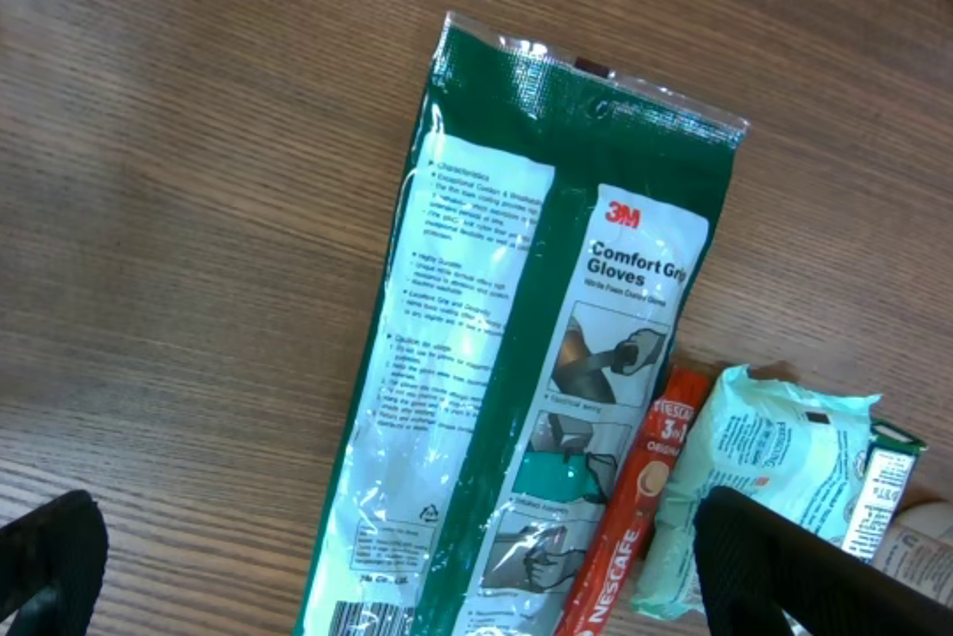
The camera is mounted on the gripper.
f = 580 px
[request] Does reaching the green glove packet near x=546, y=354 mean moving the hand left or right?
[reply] Relative to the gripper, the green glove packet near x=546, y=354 is on the right.
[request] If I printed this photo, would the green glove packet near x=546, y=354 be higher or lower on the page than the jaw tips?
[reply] The green glove packet near x=546, y=354 is higher in the photo.
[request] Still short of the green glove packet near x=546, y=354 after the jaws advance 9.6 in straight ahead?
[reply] No
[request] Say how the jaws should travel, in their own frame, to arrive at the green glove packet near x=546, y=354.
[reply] In the gripper's frame, the offset from the fingertips to the green glove packet near x=546, y=354 is 2.3 in right, 1.7 in down and 5.3 in forward.
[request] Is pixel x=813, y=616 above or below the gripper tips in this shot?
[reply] In the shot, pixel x=813, y=616 is below the gripper tips.
